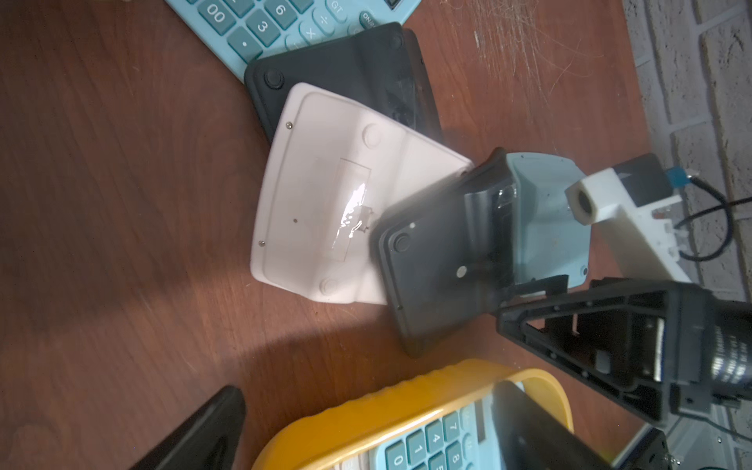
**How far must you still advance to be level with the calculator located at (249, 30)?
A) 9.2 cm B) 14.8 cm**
B)

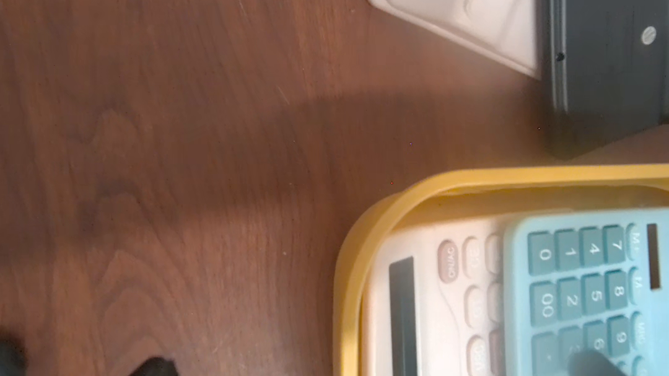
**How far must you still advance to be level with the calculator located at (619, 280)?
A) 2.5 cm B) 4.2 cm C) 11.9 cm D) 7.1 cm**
D)

